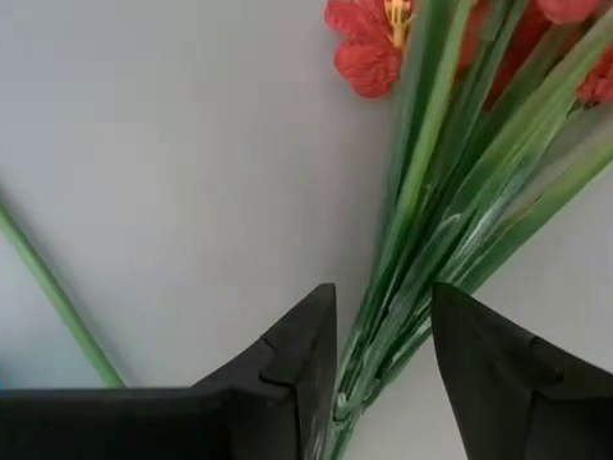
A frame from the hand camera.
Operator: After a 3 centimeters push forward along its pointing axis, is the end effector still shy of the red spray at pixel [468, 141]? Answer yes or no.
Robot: no
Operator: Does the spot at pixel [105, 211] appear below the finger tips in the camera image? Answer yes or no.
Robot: no
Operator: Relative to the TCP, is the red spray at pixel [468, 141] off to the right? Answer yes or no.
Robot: yes
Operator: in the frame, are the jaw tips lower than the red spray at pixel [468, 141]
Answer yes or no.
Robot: yes
